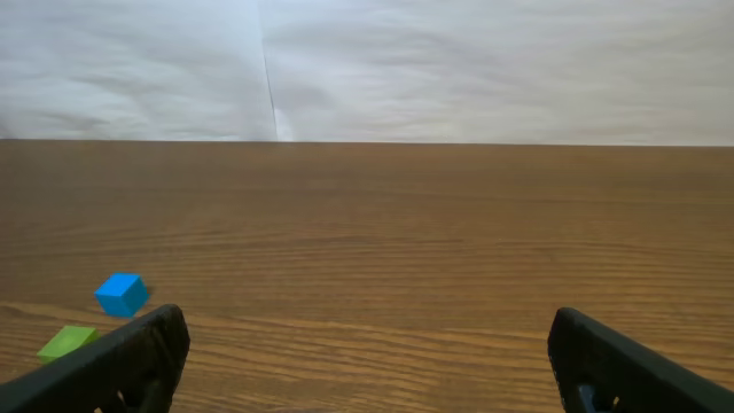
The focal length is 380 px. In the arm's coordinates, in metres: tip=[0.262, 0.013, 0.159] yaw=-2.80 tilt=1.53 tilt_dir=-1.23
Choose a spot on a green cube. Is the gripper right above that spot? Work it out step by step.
Green cube: at (67, 342)
Going straight down, the gripper lands: below the image
Offset right in the image ~ -0.227 m
Offset up in the image ~ 0.113 m
Image right, in the arm's axes = (cos(yaw), sin(yaw)) = (cos(-2.80), sin(-2.80)) = (-0.942, -0.335)
Image up, in the arm's axes = (-sin(yaw), cos(yaw)) = (0.335, -0.942)
Move = offset right * image right + offset up * image up = -0.227 * (-0.942, -0.335) + 0.113 * (0.335, -0.942) = (0.252, -0.030) m
Target = tip + move = (0.262, 0.013) + (0.252, -0.030) = (0.514, -0.017) m
Distance to move = sqrt(0.252**2 + (-0.030)**2) = 0.254 m
Lined up (within 0.02 m)? 0.254 >= 0.02, so no
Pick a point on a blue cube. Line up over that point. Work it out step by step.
Blue cube: at (120, 294)
Going straight down, the gripper lands: below the image
Offset right in the image ~ -0.218 m
Offset up in the image ~ 0.165 m
Image right, in the arm's axes = (cos(yaw), sin(yaw)) = (cos(-2.80), sin(-2.80)) = (-0.942, -0.335)
Image up, in the arm's axes = (-sin(yaw), cos(yaw)) = (0.335, -0.942)
Move = offset right * image right + offset up * image up = -0.218 * (-0.942, -0.335) + 0.165 * (0.335, -0.942) = (0.261, -0.082) m
Target = tip + move = (0.262, 0.013) + (0.261, -0.082) = (0.523, -0.069) m
Distance to move = sqrt(0.261**2 + (-0.082)**2) = 0.274 m
Lined up to begin with (within 0.02 m)? 0.274 >= 0.02, so no
